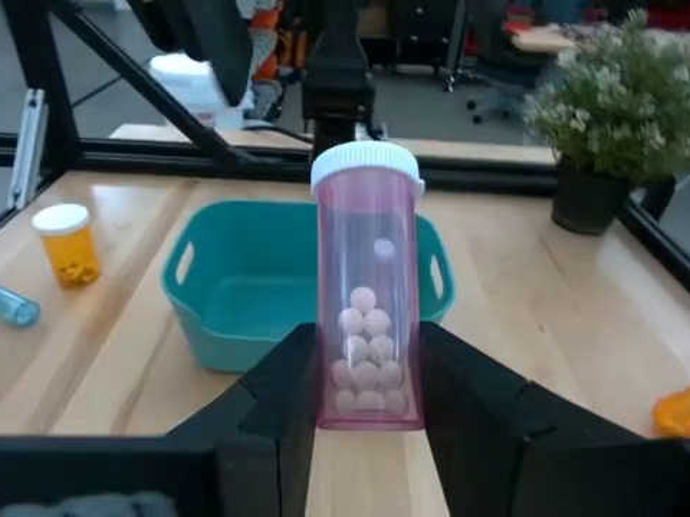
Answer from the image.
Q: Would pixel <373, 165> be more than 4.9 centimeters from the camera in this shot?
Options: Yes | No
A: Yes
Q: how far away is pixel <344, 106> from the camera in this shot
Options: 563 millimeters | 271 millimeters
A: 563 millimeters
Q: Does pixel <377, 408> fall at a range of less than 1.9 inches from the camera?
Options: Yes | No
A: No
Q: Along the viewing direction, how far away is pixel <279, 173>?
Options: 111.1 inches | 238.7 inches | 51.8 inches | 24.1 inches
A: 24.1 inches
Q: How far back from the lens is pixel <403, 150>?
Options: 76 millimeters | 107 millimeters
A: 107 millimeters
